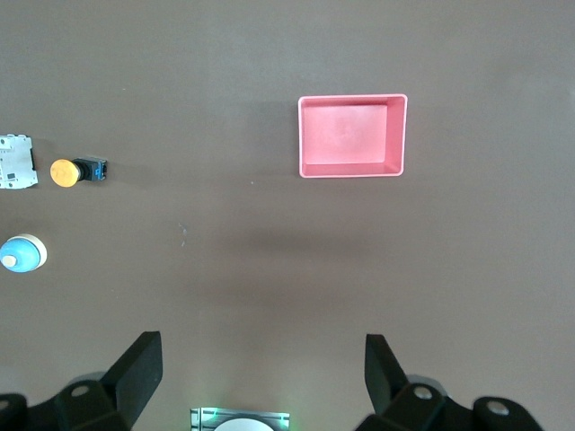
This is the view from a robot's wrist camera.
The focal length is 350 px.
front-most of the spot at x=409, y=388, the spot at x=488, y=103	the spot at x=409, y=388
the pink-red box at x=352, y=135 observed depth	54 cm
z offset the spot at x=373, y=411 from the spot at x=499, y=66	17 cm
